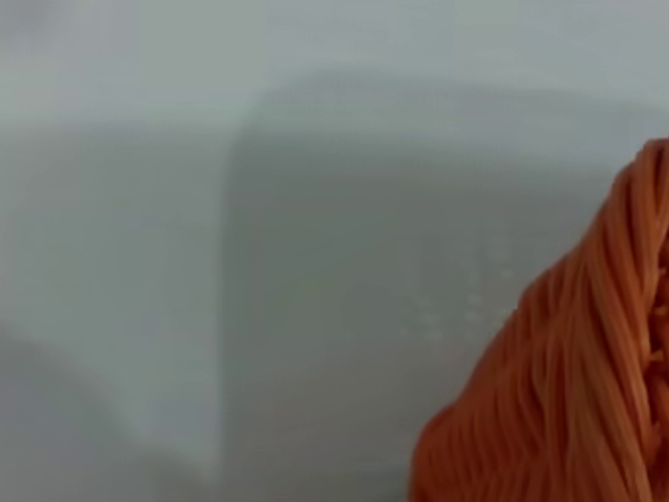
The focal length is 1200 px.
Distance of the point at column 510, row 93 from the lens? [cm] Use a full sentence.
Looking through the camera, the point at column 510, row 93 is about 32.3 cm away.
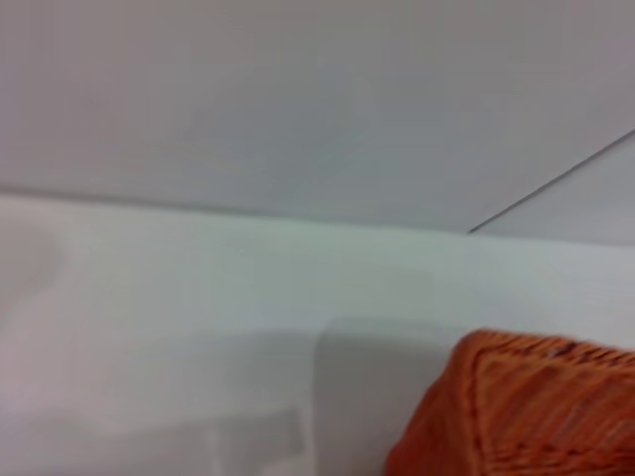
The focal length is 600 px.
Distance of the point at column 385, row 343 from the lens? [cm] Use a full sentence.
Looking through the camera, the point at column 385, row 343 is about 37.0 cm away.
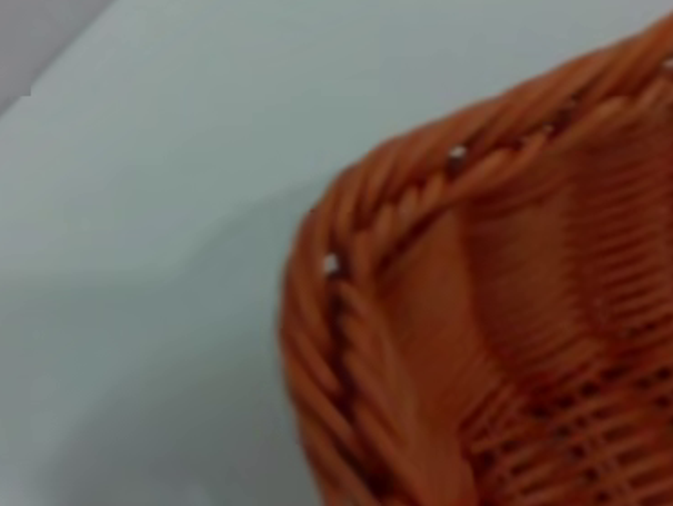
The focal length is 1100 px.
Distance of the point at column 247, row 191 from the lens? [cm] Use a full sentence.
Looking through the camera, the point at column 247, row 191 is about 31.0 cm away.
